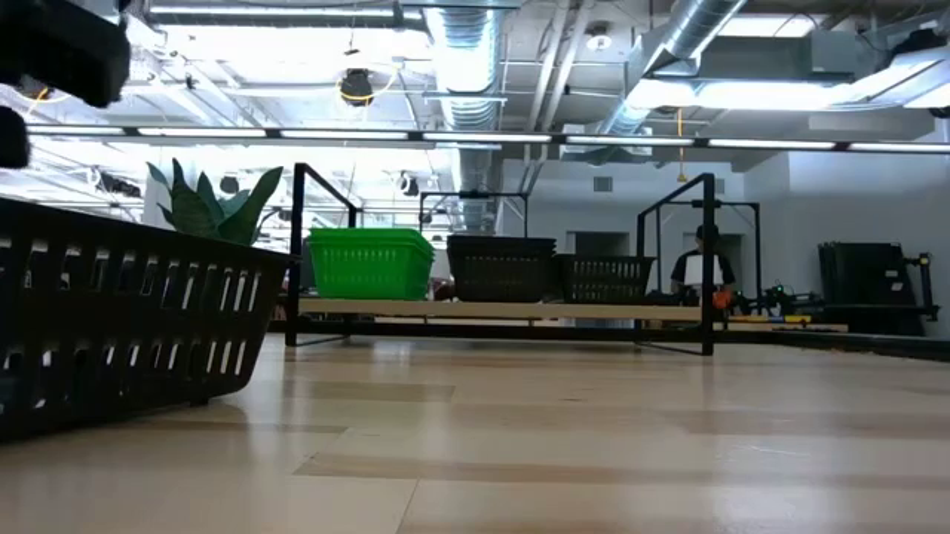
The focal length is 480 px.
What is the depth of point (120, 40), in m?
0.301
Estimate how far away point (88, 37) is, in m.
0.285
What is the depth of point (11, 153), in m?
0.335
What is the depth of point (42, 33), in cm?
27.8
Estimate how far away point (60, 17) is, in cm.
28.1
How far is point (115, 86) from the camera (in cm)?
31.8
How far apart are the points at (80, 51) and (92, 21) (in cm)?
2.1
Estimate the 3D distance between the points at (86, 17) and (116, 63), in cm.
2.7
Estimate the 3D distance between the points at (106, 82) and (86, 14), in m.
0.038
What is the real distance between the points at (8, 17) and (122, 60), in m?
0.054
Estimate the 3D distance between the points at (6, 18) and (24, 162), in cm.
10.9
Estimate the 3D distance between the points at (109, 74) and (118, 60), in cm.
1.2
